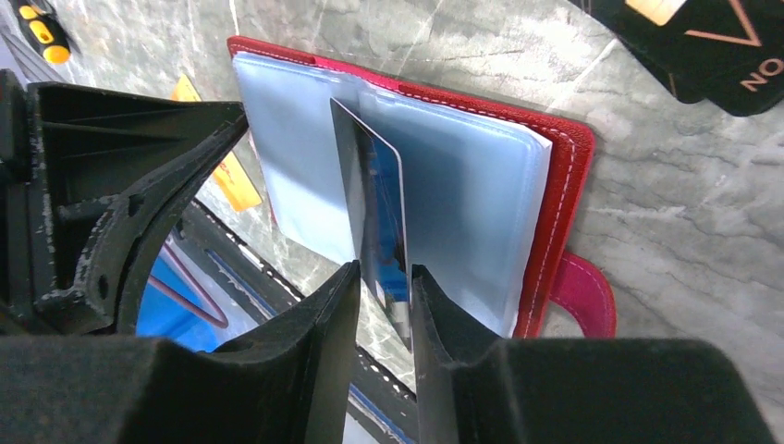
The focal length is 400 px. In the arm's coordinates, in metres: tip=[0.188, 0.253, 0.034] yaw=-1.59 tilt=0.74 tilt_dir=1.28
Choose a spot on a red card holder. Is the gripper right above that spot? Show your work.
Red card holder: at (564, 281)
Where the gripper would land: (383, 270)
Error right in the image ≈ 0.056 m
Error up in the image ≈ 0.018 m (measured parallel to the ground, though from here the point appears below the landing spot)
Image right, in the arm's axes = (cos(yaw), sin(yaw)) = (cos(-1.59), sin(-1.59)) = (-0.019, -1.000)
Image up, in the arm's axes = (-sin(yaw), cos(yaw)) = (1.000, -0.019)
Move = error right × image right + error up × image up = 0.056 × (-0.019, -1.000) + 0.018 × (1.000, -0.019) = (0.017, -0.056) m
Goal = tip + move = (0.188, 0.253) + (0.017, -0.056) = (0.205, 0.197) m
Length of the move = √(0.017² + (-0.056)²) = 0.059 m
Lined up (within 0.02 m)? 0.059 ≥ 0.02, so no
